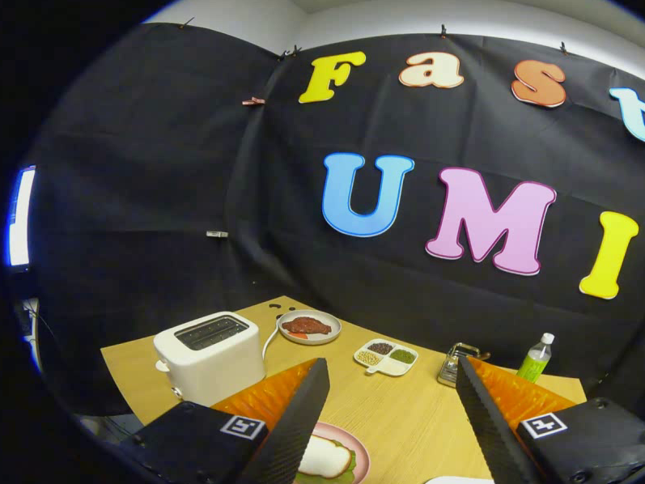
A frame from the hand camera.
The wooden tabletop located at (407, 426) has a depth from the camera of 37.1 cm.
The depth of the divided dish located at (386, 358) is 61.0 cm.
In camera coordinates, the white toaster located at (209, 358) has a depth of 36.2 cm.
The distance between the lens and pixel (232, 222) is 115.4 cm.
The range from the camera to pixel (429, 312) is 73.2 cm.
